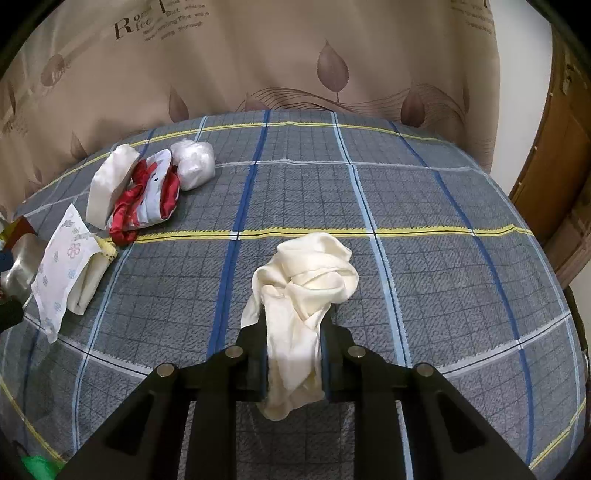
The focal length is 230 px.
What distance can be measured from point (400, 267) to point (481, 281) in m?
0.07

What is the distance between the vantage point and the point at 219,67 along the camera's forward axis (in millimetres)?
258

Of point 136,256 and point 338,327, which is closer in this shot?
point 338,327

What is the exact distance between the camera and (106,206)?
0.16 meters

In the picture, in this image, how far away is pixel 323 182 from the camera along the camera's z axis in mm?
211

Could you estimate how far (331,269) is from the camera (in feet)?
0.34

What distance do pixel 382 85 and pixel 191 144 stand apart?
0.32m

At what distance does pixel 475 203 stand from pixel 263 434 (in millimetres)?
278

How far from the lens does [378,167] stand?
0.754 ft

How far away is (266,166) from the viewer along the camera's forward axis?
232 millimetres

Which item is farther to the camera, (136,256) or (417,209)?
(417,209)

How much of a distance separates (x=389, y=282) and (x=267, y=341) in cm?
9.1

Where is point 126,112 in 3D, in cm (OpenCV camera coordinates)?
(-31.8, -26.3, 28.1)

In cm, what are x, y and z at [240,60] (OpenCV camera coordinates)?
(-8.4, -29.8, 25.7)

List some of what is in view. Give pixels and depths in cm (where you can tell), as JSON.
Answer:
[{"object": "crumpled cream cloth", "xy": [306, 281], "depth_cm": 10.2}, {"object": "beige curtain", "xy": [295, 67], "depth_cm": 27.4}, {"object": "wooden door", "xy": [554, 185]}]

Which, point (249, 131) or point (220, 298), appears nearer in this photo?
point (220, 298)

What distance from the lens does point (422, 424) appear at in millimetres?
46

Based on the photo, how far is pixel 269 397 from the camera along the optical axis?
0.08 metres
